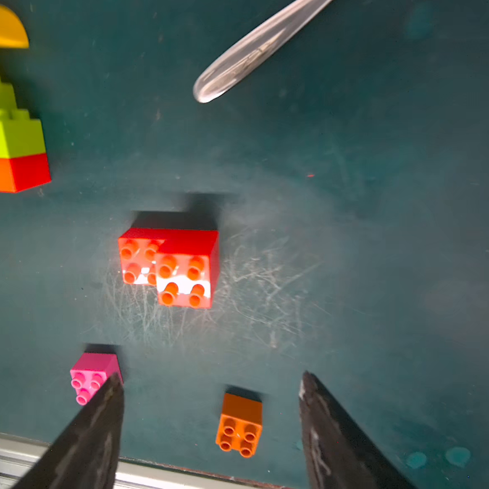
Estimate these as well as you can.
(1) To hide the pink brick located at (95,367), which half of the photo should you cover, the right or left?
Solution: left
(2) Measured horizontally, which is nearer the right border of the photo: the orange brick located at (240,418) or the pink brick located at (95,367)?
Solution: the orange brick
